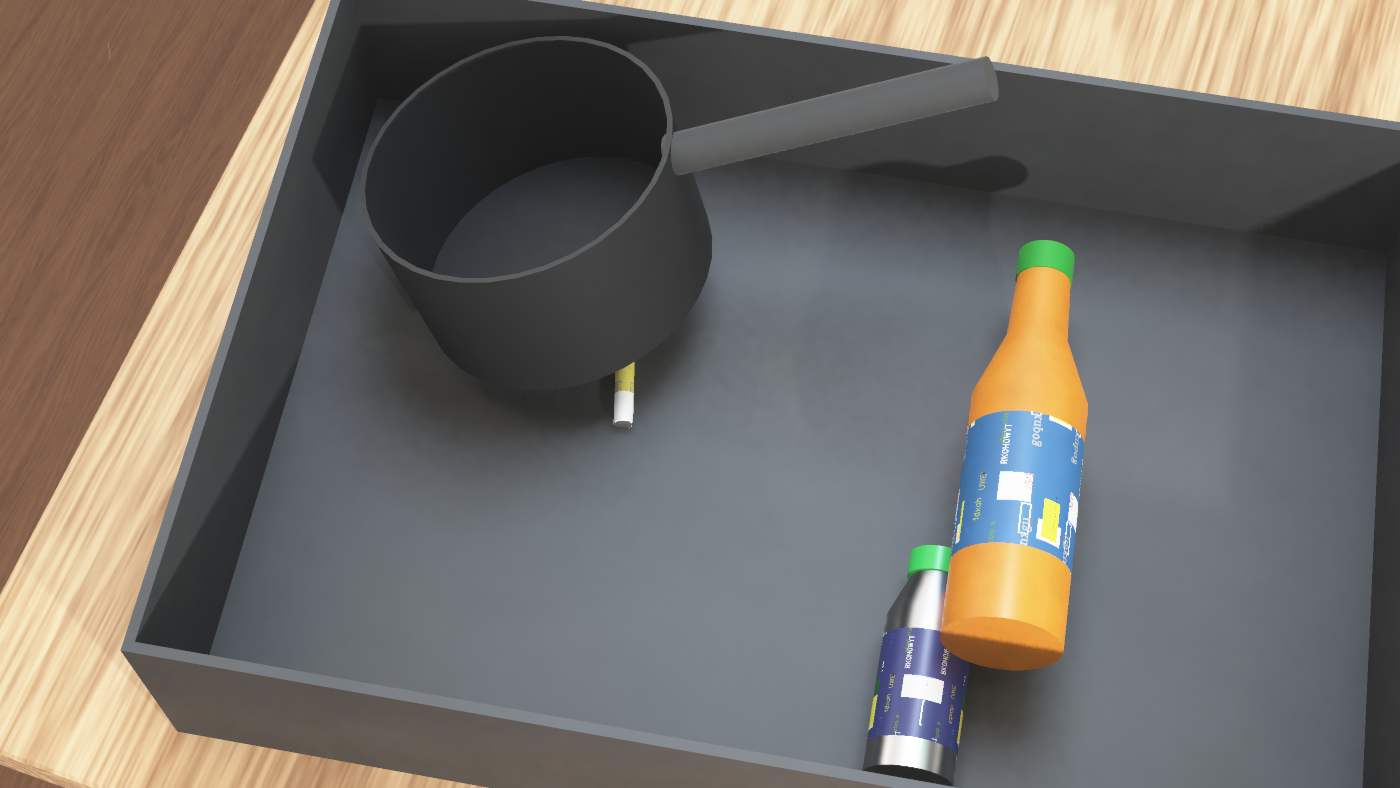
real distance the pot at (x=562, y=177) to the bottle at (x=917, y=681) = 36 cm
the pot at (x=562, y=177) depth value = 122 cm
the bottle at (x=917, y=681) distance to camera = 105 cm
